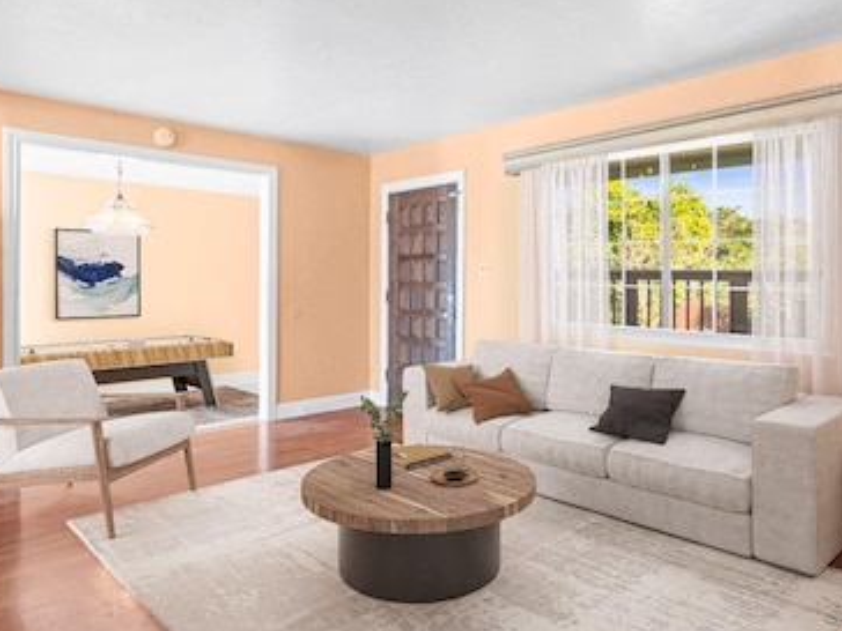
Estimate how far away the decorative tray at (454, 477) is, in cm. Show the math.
Endpoints: (430, 479), (476, 476)
Real size ≈ 20.2 cm
Size in pixels = sqrt((476 - 430)^2 + (479 - 476)^2) = 46 px
Focal length ≈ 620 px
Depth = focal length * real size / size in pixels = 620 * 20.2 / 46 = 272.3 cm
